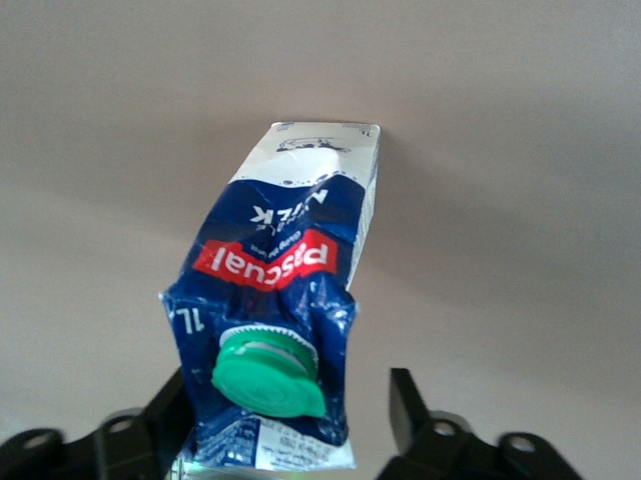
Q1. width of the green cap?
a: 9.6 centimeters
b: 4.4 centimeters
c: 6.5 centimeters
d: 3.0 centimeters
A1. d

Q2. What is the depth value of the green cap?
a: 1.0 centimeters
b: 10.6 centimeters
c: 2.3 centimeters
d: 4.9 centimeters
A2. b

